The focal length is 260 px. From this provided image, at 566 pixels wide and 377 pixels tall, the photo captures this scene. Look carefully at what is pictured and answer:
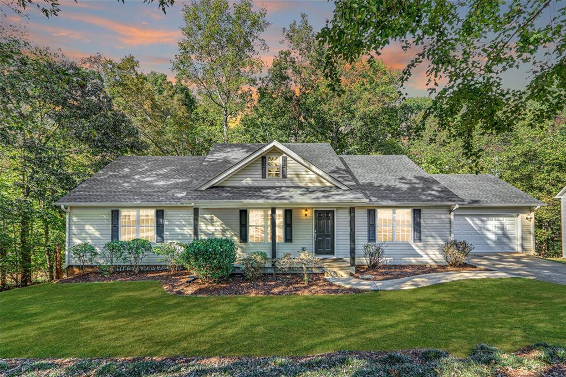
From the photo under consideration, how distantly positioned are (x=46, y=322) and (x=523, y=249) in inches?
870

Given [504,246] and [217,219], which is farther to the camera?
[504,246]

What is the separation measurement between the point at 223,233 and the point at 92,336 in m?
7.14

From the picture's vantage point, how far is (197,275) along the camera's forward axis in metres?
9.65

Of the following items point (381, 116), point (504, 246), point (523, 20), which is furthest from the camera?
point (381, 116)

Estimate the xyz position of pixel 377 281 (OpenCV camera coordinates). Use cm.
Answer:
(361, 353, 998)

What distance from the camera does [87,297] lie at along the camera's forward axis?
338 inches

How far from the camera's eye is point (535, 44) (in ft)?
16.2

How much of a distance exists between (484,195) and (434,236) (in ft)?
19.5

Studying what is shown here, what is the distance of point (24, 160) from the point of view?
1310 cm

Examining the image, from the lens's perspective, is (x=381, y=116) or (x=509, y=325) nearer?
(x=509, y=325)

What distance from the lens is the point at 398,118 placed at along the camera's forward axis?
25732 millimetres

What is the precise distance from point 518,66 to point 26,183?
19.5m

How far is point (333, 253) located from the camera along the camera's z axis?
40.9 feet

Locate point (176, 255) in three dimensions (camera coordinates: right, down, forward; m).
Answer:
(-4.71, 2.96, 11.59)

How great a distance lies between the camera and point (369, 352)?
16.1 feet

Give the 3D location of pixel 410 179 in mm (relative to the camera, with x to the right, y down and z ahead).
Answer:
(7045, -479, 14497)

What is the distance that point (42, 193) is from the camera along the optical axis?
44.5 feet

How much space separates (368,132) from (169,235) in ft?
58.9

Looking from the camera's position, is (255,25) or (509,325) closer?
(509,325)

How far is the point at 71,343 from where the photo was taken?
18.1 feet

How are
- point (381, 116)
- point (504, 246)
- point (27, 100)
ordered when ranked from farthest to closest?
1. point (381, 116)
2. point (504, 246)
3. point (27, 100)

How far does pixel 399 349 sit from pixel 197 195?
30.9 ft
